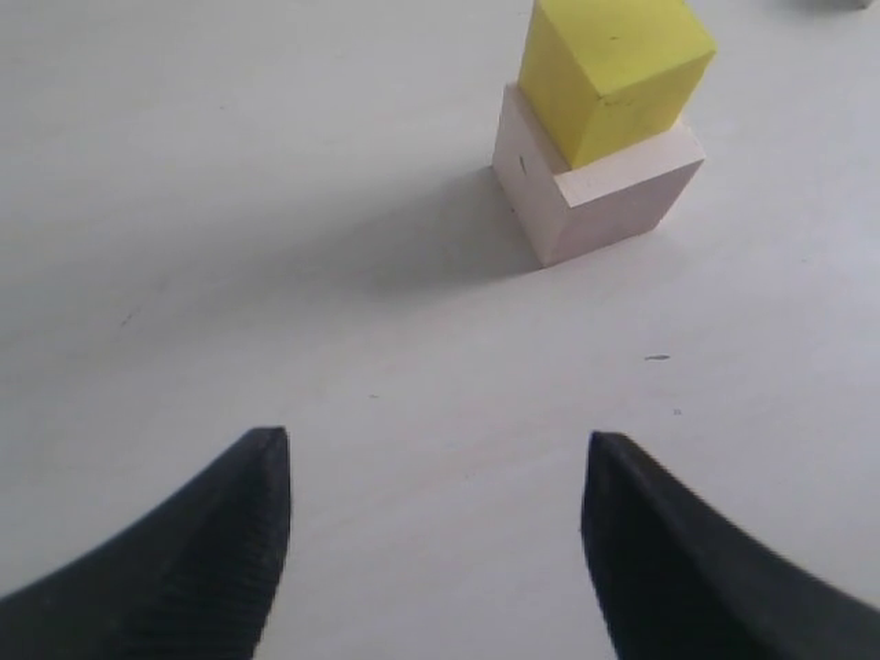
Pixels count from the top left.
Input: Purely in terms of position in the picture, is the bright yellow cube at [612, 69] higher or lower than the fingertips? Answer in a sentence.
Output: In the picture, the bright yellow cube at [612, 69] appears higher than the fingertips.
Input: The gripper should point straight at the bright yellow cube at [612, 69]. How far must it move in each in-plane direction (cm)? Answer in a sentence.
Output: To face the bright yellow cube at [612, 69] head-on, the hand should translate 7.4 cm to the right and 6.2 cm up.
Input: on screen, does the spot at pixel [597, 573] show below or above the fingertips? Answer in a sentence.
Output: In the shot, the spot at pixel [597, 573] is below the fingertips.
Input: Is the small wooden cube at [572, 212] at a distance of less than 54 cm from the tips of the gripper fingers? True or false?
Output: True
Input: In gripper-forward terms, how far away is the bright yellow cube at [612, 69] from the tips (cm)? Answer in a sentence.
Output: Depth-wise, along the approach, the bright yellow cube at [612, 69] lies in front of the fingers by 20.8 cm.
